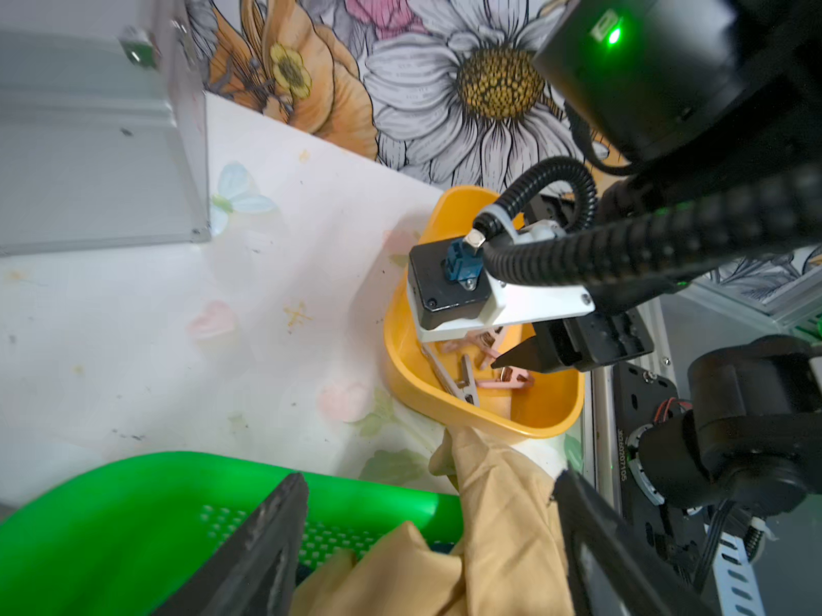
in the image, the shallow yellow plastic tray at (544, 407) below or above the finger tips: Above
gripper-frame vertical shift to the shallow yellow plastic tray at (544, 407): Down 12.1 centimetres
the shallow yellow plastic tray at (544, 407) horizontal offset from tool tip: Right 9.1 centimetres
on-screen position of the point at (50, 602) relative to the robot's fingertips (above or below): Below
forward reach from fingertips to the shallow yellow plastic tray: 15.9 centimetres
